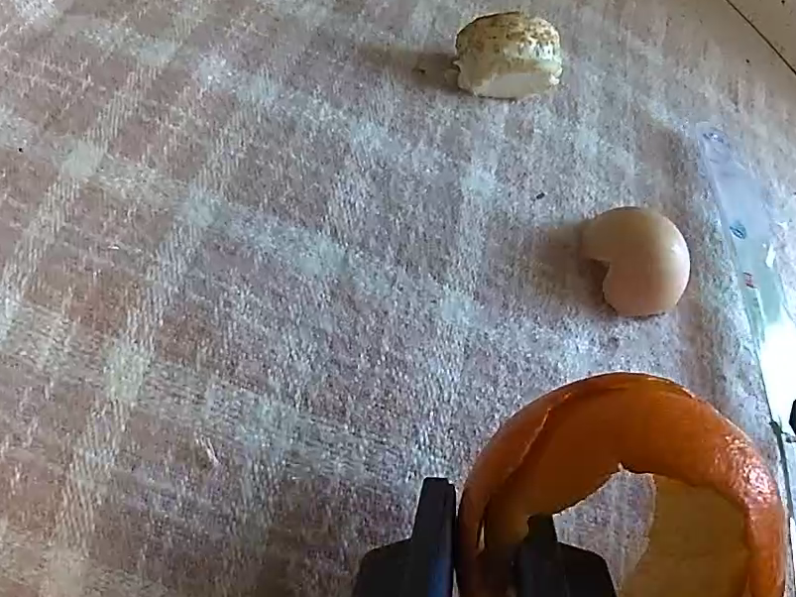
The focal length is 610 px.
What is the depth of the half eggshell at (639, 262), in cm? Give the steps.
Real size: about 3.8 cm
Edge pixels: (613, 209), (665, 313)
Apparent size = sqrt((665 - 613)^2 + (313 - 209)^2) = 116 px
Depth = focal length * real size / apparent size = 610 * 3.8 / 116 = 20.0 cm
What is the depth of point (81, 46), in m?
0.148
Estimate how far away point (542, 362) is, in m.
0.176
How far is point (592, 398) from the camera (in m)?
0.107
